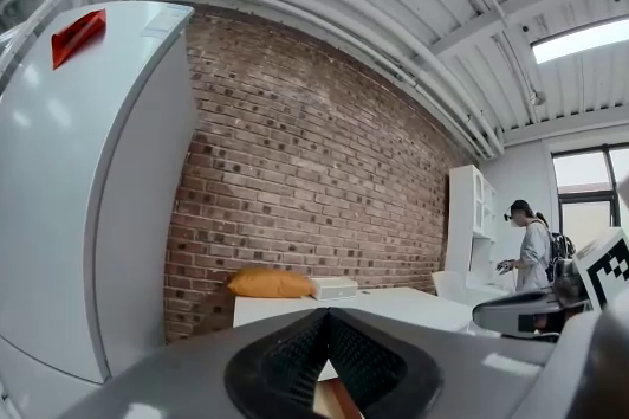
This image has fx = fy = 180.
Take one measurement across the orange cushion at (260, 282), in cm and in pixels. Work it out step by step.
Physical span ≈ 34.8 cm
Opposite edges: (229, 282), (310, 282)
Apparent span = 310 - 229 = 81 px
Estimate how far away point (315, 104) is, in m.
1.023
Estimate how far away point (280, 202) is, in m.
0.918
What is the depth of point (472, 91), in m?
1.574
